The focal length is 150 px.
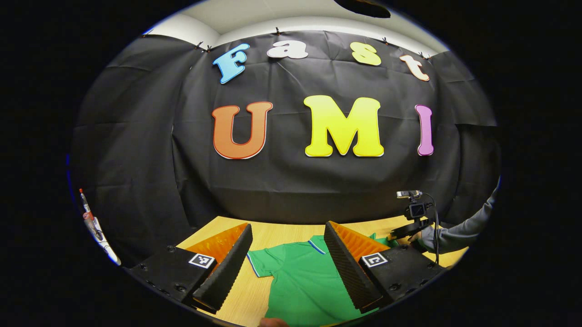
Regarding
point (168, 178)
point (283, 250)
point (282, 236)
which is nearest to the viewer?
point (283, 250)

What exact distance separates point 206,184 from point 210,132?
30.0 cm

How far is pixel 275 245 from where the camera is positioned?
0.427 metres

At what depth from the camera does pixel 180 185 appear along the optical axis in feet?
1.982

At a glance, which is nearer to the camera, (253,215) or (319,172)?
(319,172)

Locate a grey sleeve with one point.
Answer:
[459, 231]

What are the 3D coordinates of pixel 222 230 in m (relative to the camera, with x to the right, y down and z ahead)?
(-0.278, 0.304, 0.494)

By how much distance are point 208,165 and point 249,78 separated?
0.586 metres

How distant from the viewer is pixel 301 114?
0.597 meters

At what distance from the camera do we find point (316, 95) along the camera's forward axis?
594mm

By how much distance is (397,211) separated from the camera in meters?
0.545

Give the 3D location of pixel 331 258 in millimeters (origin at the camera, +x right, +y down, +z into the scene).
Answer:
(122, 318, 339)

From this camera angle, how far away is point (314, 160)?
57.6 centimetres

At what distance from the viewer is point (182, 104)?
0.619 meters

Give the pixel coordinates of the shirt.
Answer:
(300, 277)

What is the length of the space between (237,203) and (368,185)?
596mm

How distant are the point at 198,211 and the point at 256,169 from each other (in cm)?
45.8

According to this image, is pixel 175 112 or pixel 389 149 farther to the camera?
pixel 175 112

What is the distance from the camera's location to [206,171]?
623mm
